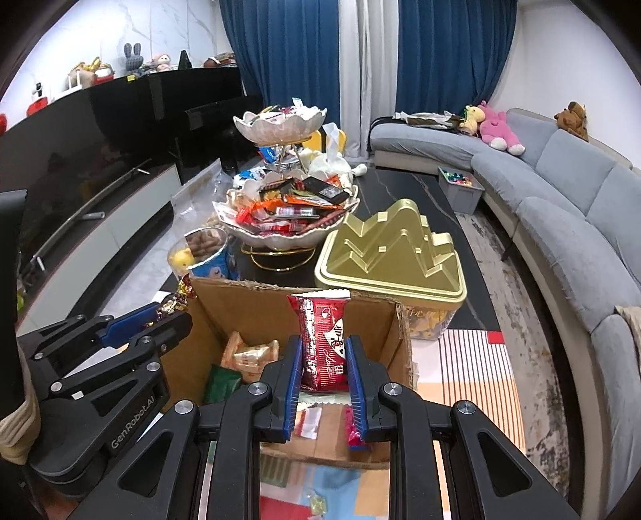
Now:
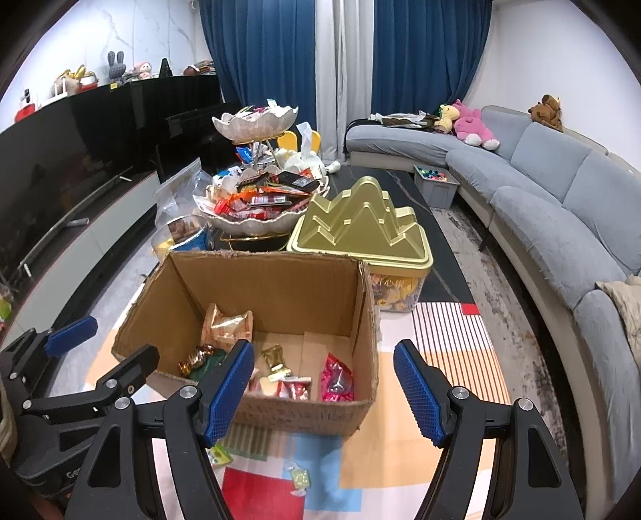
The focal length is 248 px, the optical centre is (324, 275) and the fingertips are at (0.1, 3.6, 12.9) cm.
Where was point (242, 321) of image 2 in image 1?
[267, 350]
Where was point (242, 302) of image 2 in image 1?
[267, 332]
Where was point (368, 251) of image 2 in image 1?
[402, 281]
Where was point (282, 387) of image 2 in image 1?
[306, 417]
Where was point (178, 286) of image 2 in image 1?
[199, 312]
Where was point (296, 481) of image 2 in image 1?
[314, 508]
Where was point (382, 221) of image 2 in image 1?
[419, 250]
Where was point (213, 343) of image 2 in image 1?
[235, 371]
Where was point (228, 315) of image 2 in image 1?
[252, 344]
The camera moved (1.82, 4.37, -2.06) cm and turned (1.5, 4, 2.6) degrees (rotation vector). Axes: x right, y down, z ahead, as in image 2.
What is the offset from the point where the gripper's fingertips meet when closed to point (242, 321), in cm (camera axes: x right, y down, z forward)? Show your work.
In image 1: (267, 350)
Lens distortion: small
With the camera's turn undone = (267, 350) rotated by (-1.5, -4, -2.6) degrees = (252, 362)
Disparity in y = 362 - 321 = 41 px
Pixels from centre = 362 - 275 = 87 px
Depth = (focal length · move down - pixels from centre · move ahead) / disparity = (248 · 4.37 - 87 · (-2.06)) / 41 = (1083.76 - (-179.22)) / 41 = 1262.98 / 41 = 30.8 cm
Right of the camera ≈ -10.6 cm
Down from the camera ≈ 6.1 cm
Offset = (right, down, depth) - fingertips = (-10.6, 6.1, 30.8) - (0.1, 3.6, 12.9) = (-10.7, 2.5, 17.9) cm
Is that point where the fingertips would close? no
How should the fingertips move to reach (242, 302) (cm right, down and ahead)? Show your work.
In image 1: (267, 332)
Lens distortion: small
With the camera's turn undone = (267, 332) rotated by (-1.5, -4, -2.6) degrees = (251, 343)
Disparity in y = 343 - 302 = 41 px
Pixels from centre = 343 - 275 = 68 px
Depth = (focal length · move down - pixels from centre · move ahead) / disparity = (248 · 4.37 - 68 · (-2.06)) / 41 = (1083.76 - (-140.08)) / 41 = 1223.84 / 41 = 29.8 cm
Right of the camera ≈ -10.3 cm
Down from the camera ≈ 3.4 cm
Offset = (right, down, depth) - fingertips = (-10.3, 3.4, 29.8) - (0.1, 3.6, 12.9) = (-10.4, -0.2, 16.9) cm
Is that point where the fingertips would close? no
